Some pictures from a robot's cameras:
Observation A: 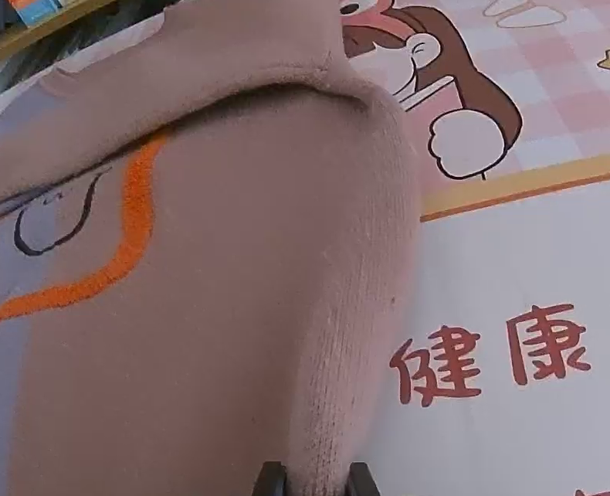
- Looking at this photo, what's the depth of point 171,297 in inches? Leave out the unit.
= 8.6
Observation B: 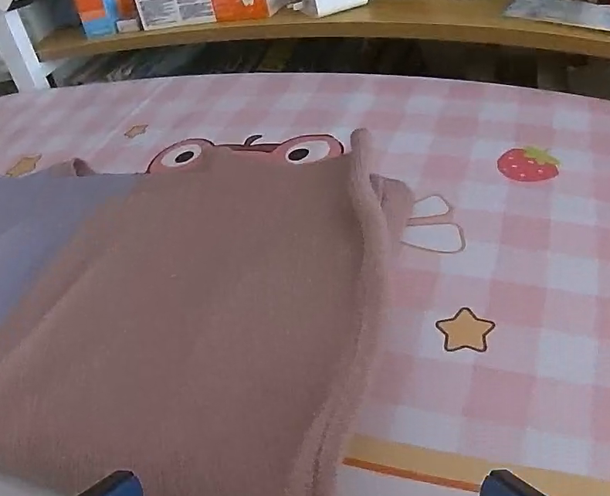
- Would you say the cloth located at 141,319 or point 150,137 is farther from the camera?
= point 150,137
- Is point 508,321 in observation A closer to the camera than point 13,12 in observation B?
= Yes.
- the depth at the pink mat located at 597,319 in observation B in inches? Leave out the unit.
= 9.2
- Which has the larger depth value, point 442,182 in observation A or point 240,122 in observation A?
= point 240,122 in observation A
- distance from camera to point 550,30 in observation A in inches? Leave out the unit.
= 10.8
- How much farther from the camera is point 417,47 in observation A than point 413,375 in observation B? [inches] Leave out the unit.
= 2.7
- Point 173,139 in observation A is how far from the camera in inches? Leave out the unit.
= 11.8
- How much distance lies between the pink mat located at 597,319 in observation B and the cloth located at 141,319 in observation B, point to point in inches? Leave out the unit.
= 8.3
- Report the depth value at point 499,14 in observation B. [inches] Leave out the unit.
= 16.8
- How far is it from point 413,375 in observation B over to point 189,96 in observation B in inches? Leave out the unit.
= 13.6
